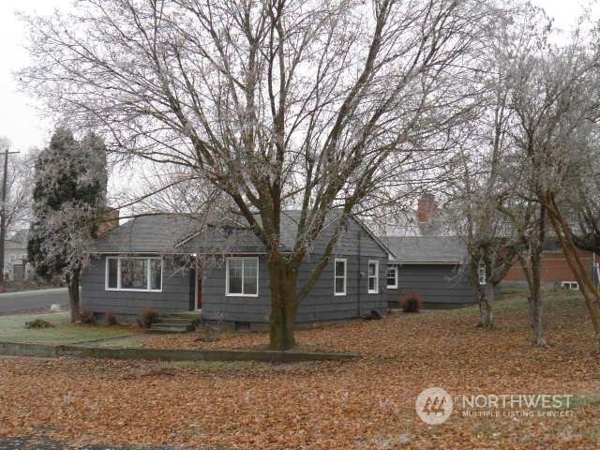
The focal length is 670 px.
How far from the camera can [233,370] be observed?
1520 centimetres

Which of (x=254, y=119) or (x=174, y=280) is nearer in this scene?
(x=254, y=119)

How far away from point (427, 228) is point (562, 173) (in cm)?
472

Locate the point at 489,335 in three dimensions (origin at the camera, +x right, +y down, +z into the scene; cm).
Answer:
(550, 319, 1931)

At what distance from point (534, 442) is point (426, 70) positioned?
28.5 ft

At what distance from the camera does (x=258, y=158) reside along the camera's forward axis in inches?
526

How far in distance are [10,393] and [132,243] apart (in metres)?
12.7

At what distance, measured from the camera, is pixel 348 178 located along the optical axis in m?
13.8

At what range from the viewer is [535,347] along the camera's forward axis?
15.9 metres

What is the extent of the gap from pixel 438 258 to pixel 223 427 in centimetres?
2612

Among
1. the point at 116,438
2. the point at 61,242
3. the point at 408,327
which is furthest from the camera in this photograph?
the point at 408,327

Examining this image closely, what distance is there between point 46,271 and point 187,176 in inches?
594

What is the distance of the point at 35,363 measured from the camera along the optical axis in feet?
58.0

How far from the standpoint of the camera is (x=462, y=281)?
33.8 meters

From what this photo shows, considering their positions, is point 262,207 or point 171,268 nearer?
point 262,207

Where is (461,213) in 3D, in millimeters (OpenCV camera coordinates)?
(3604, -261, 14859)

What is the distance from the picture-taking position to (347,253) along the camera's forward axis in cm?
2581

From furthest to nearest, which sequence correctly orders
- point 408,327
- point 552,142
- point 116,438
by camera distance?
point 408,327 > point 552,142 > point 116,438

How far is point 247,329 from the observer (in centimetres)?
2308

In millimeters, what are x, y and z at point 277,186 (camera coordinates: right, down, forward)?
(-487, -861, 14750)

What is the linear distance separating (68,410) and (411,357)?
7.90m

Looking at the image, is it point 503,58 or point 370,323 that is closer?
point 503,58

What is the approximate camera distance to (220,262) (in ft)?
72.2
